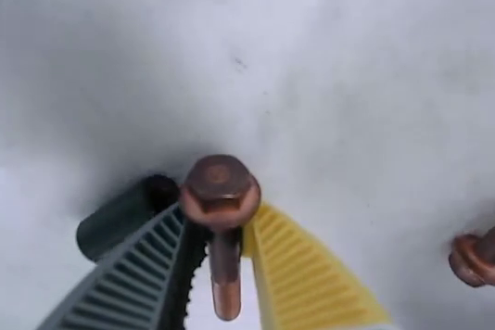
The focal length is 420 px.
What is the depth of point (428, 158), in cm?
12.9
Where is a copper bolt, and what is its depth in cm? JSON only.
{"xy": [220, 195], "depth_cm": 10.9}
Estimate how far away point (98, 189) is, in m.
0.144
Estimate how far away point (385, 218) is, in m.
0.150
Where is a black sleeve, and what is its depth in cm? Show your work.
Position in the image: (120, 215)
Opposite edges: (79, 248), (172, 178)
Size in pixels = √((172 − 79)² + (248 − 178)²) = 116 px
Physical size ≈ 3.9 cm
Depth = focal length × physical size / size in pixels = 420 × 3.9 / 116 = 14.1 cm
